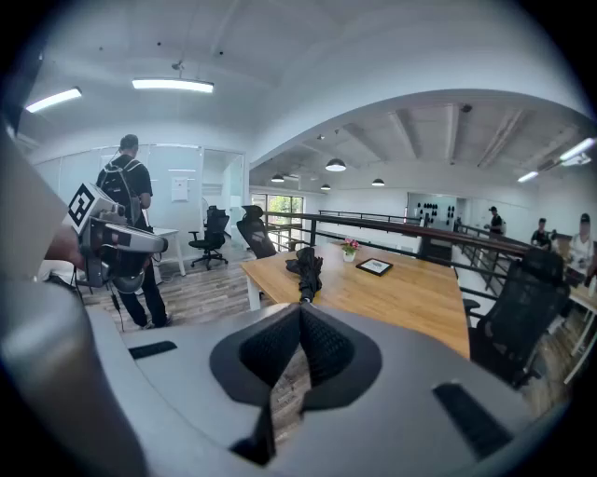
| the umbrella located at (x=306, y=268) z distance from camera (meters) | 0.59 |
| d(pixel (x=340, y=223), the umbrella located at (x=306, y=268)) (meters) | 1.03 |
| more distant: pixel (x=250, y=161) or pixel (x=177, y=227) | pixel (x=250, y=161) |
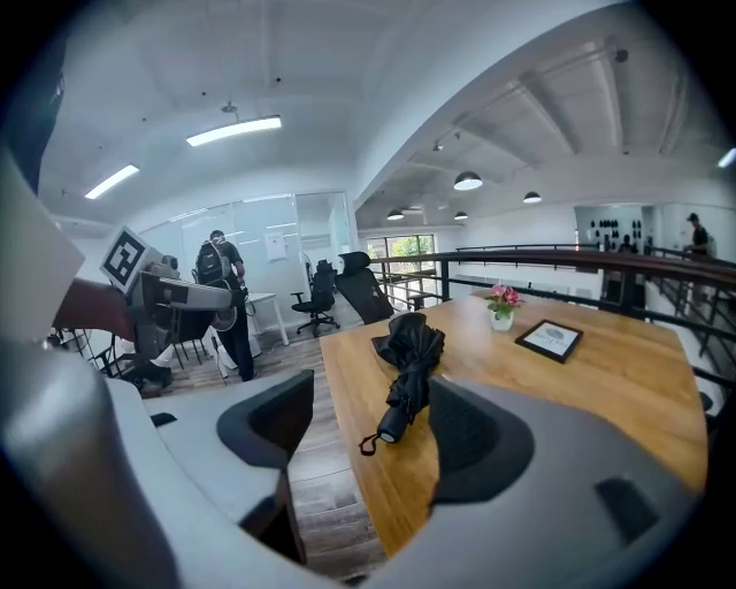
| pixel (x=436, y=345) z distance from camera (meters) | 0.35 |
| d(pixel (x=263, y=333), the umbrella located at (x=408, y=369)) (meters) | 3.23 |
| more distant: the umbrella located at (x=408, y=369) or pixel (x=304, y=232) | pixel (x=304, y=232) |
